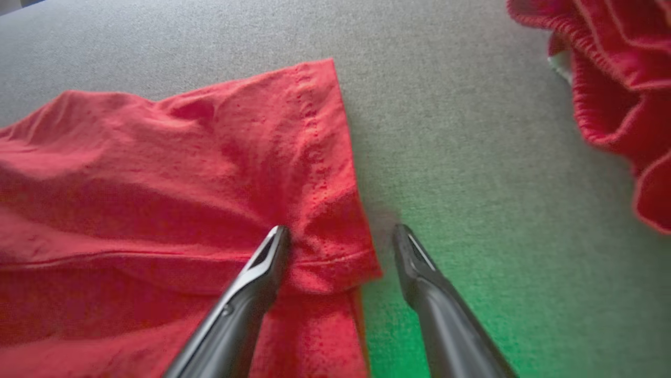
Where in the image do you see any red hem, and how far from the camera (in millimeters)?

column 324, row 174, 104 mm

